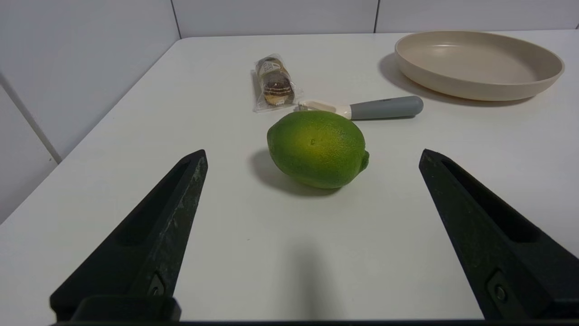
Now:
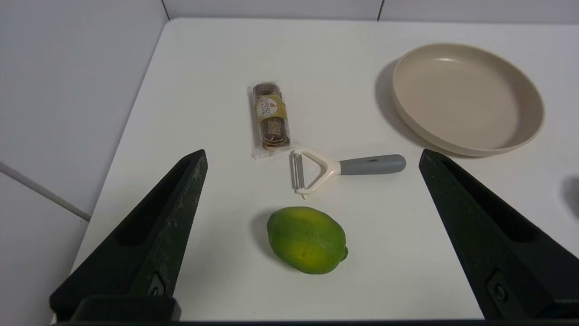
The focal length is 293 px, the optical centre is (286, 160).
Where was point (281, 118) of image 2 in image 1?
[284, 74]
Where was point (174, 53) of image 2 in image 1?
[183, 55]
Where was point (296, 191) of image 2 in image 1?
hidden
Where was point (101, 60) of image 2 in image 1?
[109, 23]
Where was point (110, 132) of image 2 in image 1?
[106, 93]
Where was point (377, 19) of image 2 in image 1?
[373, 32]
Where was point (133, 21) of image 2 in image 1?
[147, 16]
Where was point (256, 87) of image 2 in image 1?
[258, 61]
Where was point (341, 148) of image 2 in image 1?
[350, 104]
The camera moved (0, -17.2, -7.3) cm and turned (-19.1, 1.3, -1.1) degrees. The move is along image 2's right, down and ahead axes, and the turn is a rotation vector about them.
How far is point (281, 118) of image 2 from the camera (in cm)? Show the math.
In image 1: (284, 74)
Lens distortion: small
With the camera's turn undone = (284, 74) rotated by (19.1, -1.3, 1.1) degrees = (279, -49)
Shift in y = -49 - 118 = -167 px
Pixels from centre = -49 - 160 = -209 px
Depth = (focal length * move down - pixels from centre * move ahead) / shift = (293 * (-17.2) - (-209) * (-7.3)) / (-167) = (-5039.6 - 1525.7) / (-167) = -6565.3 / (-167) = 39.3 cm
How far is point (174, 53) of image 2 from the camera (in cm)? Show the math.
In image 1: (183, 55)
Lens distortion: small
With the camera's turn undone = (183, 55) rotated by (19.1, -1.3, 1.1) degrees = (156, -80)
Shift in y = -80 - 53 = -133 px
Pixels from centre = -80 - 160 = -240 px
Depth = (focal length * move down - pixels from centre * move ahead) / shift = (293 * (-17.2) - (-240) * (-7.3)) / (-133) = (-5039.6 - 1752) / (-133) = -6791.6 / (-133) = 51.1 cm
